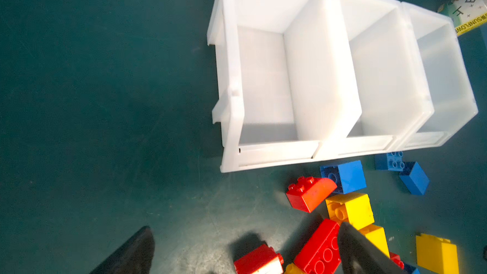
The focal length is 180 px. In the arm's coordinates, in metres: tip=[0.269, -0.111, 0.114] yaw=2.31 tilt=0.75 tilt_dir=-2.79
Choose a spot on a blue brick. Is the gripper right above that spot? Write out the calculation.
Blue brick: at (414, 178)
Spot straight below the gripper: (208, 194)
Error right in the image: about 0.315 m
Error up in the image: about 0.007 m
Image right, in the arm's axes = (cos(yaw), sin(yaw)) = (cos(2.31), sin(2.31)) = (-0.674, 0.739)
Image up, in the arm's axes = (-sin(yaw), cos(yaw)) = (-0.739, -0.674)
Move = error right * image right + error up * image up = 0.315 * (-0.674, 0.739) + 0.007 * (-0.739, -0.674) = (-0.217, 0.228) m
Target = tip + move = (0.269, -0.111) + (-0.217, 0.228) = (0.052, 0.117) m
Length of the move = sqrt((-0.217)^2 + 0.228^2) = 0.315 m
Lined up (within 0.02 m)? 0.315 >= 0.02, so no
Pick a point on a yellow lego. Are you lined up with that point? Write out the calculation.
Yellow lego: at (436, 250)
Spot straight below the gripper: (208, 194)
Error right in the image: about 0.325 m
Error up in the image: about -0.085 m
Image right, in the arm's axes = (cos(yaw), sin(yaw)) = (cos(2.31), sin(2.31)) = (-0.674, 0.739)
Image up, in the arm's axes = (-sin(yaw), cos(yaw)) = (-0.739, -0.674)
Move = error right * image right + error up * image up = 0.325 * (-0.674, 0.739) + (-0.085) * (-0.739, -0.674) = (-0.156, 0.297) m
Target = tip + move = (0.269, -0.111) + (-0.156, 0.297) = (0.113, 0.186) m
Length of the move = sqrt((-0.156)^2 + 0.297^2) = 0.335 m
Lined up (within 0.02 m)? 0.335 >= 0.02, so no
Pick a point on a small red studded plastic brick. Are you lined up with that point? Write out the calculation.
Small red studded plastic brick: at (306, 194)
Spot straight below the gripper: (208, 194)
Error right in the image: about 0.099 m
Error up in the image: about -0.001 m
Image right, in the arm's axes = (cos(yaw), sin(yaw)) = (cos(2.31), sin(2.31)) = (-0.674, 0.739)
Image up, in the arm's axes = (-sin(yaw), cos(yaw)) = (-0.739, -0.674)
Move = error right * image right + error up * image up = 0.099 * (-0.674, 0.739) + (-0.001) * (-0.739, -0.674) = (-0.066, 0.074) m
Target = tip + move = (0.269, -0.111) + (-0.066, 0.074) = (0.203, -0.037) m
Length of the move = sqrt((-0.066)^2 + 0.074^2) = 0.099 m
Lined up (within 0.02 m)? 0.099 >= 0.02, so no
